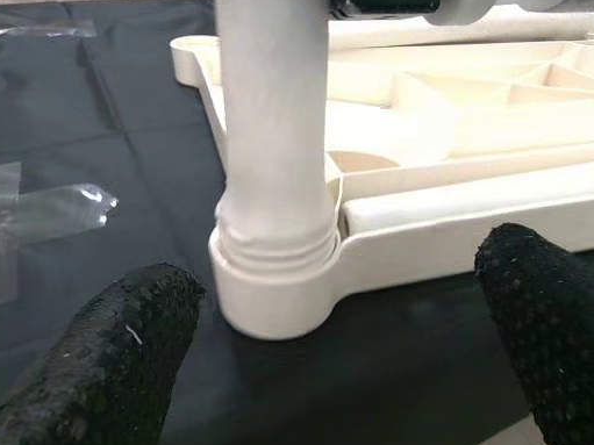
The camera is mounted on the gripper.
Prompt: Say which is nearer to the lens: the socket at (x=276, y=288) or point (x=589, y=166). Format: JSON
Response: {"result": "socket at (x=276, y=288)"}

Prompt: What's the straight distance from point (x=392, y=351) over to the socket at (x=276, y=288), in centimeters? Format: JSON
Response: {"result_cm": 5.9}

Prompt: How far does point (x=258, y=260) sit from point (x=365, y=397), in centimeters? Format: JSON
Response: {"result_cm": 7.2}

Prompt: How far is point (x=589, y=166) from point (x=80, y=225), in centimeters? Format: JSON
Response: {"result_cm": 27.4}

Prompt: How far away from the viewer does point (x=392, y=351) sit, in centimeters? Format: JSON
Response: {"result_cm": 20.3}

